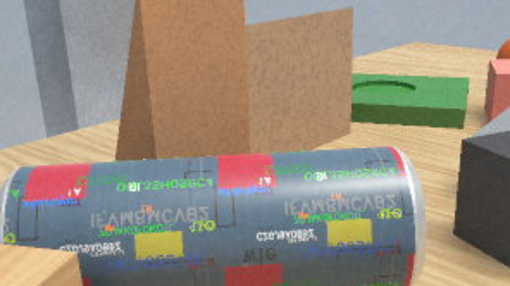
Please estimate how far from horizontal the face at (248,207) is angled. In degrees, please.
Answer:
About 49 degrees.
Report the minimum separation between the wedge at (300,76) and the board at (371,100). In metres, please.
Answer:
About 0.018 m.
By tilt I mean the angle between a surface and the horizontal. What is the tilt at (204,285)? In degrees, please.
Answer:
About 78 degrees.
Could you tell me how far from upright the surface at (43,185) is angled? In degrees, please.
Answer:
About 70 degrees.
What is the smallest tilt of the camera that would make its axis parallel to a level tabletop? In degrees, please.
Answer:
About 18 degrees.
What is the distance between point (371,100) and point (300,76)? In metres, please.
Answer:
About 0.091 m.
